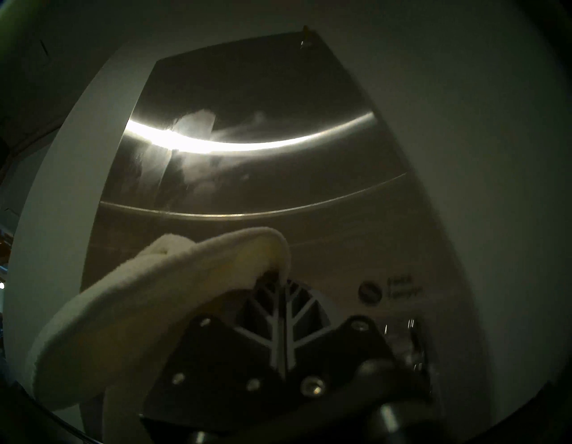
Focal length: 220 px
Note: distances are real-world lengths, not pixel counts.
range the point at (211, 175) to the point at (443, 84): 0.478 m
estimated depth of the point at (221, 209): 0.219 m
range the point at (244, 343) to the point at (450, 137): 0.396 m
